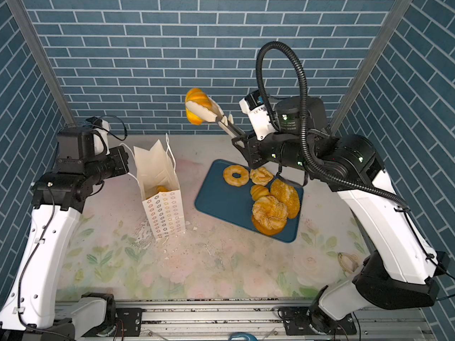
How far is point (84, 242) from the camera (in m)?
0.915
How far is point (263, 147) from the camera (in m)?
0.511
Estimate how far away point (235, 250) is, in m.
0.897
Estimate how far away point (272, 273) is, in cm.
84.6
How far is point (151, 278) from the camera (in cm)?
83.9
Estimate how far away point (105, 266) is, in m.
0.862
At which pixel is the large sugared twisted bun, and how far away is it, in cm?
(269, 215), 91.7 cm
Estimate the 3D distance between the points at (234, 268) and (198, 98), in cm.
55.9
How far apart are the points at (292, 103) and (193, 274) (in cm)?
64.5
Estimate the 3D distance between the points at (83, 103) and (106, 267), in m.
0.695
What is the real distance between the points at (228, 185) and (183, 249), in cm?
30.8
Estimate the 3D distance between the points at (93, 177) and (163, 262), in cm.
45.3
